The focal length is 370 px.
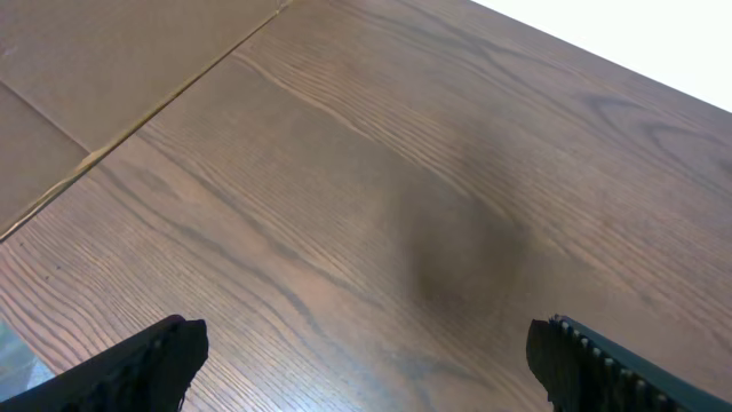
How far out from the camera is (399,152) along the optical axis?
0.518 meters

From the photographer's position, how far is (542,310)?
16.72 inches

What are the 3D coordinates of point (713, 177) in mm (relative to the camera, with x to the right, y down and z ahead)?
(465, -39, 497)

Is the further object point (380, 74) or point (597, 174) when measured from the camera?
point (380, 74)

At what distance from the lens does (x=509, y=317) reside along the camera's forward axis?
1.381 feet

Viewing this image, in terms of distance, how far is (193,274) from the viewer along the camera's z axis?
44.5cm

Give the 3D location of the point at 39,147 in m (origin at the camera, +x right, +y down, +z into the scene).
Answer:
(-0.404, -0.073, 0.450)

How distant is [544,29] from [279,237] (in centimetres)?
55.1

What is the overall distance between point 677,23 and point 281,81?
22.32 inches

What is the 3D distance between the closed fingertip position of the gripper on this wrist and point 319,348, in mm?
341

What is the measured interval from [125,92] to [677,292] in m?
0.744

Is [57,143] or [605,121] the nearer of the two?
[57,143]

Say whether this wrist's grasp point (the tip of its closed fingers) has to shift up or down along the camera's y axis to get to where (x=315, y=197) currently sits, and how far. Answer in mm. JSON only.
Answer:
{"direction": "up", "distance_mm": 46}

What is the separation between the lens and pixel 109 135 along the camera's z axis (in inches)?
20.34

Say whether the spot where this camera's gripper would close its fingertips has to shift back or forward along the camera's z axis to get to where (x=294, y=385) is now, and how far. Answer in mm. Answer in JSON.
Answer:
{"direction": "forward", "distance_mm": 298}

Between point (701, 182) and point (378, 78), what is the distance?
0.472 meters

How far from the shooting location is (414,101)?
0.558 m

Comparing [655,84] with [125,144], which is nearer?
[125,144]

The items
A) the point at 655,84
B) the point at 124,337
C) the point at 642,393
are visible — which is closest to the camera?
the point at 642,393

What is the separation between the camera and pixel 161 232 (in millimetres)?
468

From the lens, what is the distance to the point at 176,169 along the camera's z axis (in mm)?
508

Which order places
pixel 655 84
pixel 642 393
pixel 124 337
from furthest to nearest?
pixel 655 84 → pixel 124 337 → pixel 642 393

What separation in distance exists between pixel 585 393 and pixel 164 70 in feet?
2.010

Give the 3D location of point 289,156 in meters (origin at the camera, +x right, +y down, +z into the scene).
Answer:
(-0.109, -0.070, 0.516)

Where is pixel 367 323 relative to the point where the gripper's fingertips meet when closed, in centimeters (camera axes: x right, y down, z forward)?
(0.0, 9.8, 32.4)

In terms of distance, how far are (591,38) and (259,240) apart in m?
0.594

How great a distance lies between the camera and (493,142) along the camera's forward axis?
0.525 meters
